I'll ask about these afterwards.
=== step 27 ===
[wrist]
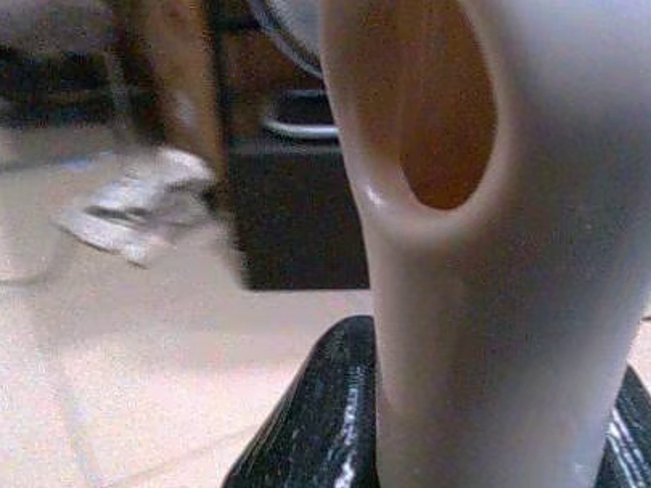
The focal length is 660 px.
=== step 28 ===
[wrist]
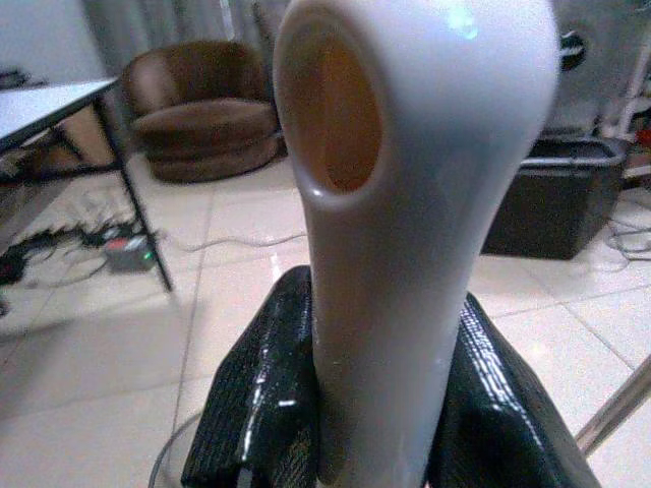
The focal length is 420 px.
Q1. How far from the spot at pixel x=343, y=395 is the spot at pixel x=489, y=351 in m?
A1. 0.023

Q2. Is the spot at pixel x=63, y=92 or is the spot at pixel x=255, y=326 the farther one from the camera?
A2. spot at pixel x=63, y=92

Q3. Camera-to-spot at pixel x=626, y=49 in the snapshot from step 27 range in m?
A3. 0.044

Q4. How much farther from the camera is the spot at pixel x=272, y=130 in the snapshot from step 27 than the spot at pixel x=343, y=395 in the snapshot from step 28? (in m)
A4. 1.041

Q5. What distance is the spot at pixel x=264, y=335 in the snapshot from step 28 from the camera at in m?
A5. 0.063

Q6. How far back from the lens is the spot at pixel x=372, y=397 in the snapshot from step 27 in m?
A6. 0.065

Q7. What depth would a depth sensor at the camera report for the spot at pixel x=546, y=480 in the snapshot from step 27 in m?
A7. 0.052

